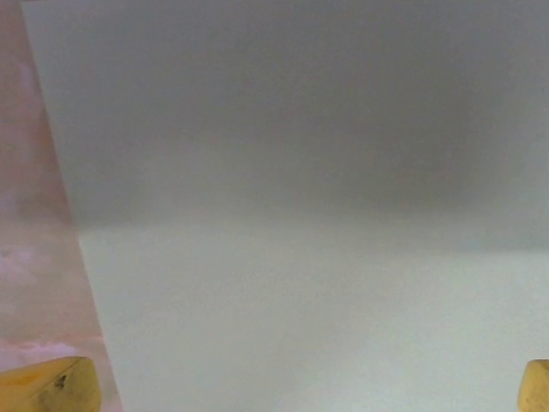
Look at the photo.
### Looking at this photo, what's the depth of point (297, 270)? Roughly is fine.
5 inches

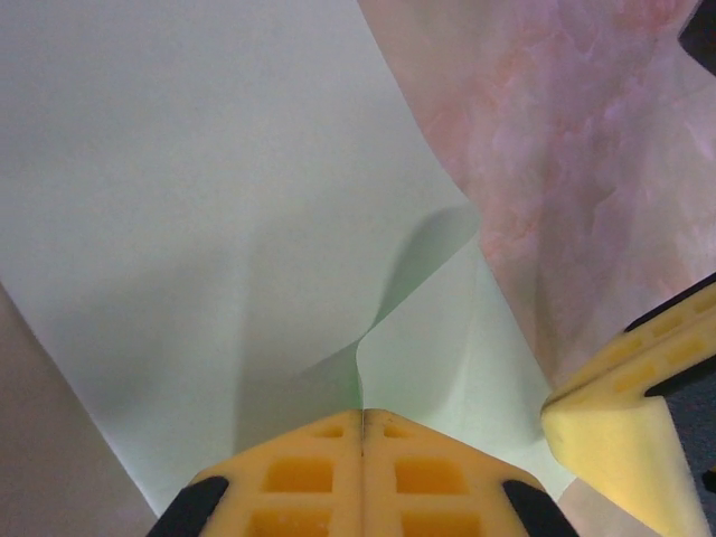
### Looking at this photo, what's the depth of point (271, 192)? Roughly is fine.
4 inches

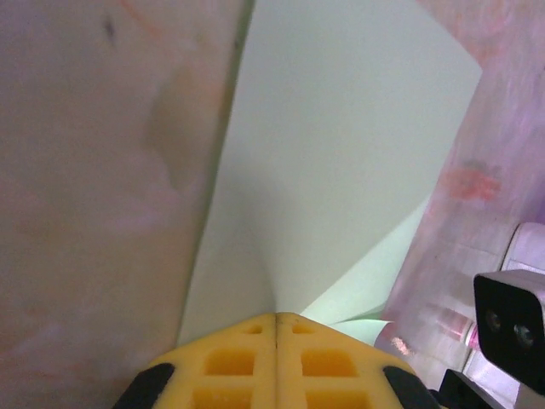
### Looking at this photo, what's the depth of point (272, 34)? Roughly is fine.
3 inches

